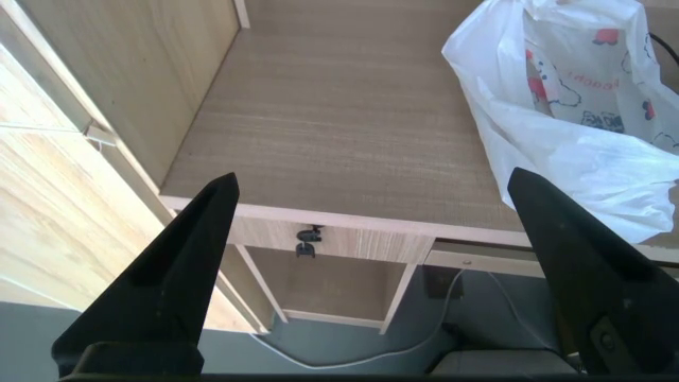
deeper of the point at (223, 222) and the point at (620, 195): the point at (620, 195)
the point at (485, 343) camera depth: 34 inches
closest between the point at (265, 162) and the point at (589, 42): the point at (265, 162)
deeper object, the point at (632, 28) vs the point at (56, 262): the point at (56, 262)
